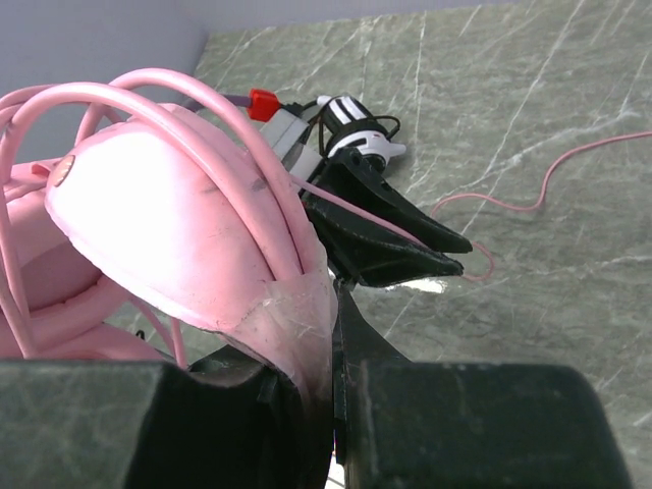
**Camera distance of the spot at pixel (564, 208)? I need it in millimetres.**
508 mm

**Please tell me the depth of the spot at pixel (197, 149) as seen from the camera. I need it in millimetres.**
85 mm

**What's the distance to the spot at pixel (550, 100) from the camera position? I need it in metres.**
0.557 m

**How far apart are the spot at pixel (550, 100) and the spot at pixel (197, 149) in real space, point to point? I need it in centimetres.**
60.5 cm

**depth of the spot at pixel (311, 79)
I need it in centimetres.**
76.8 cm

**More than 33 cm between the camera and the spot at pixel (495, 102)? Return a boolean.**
True

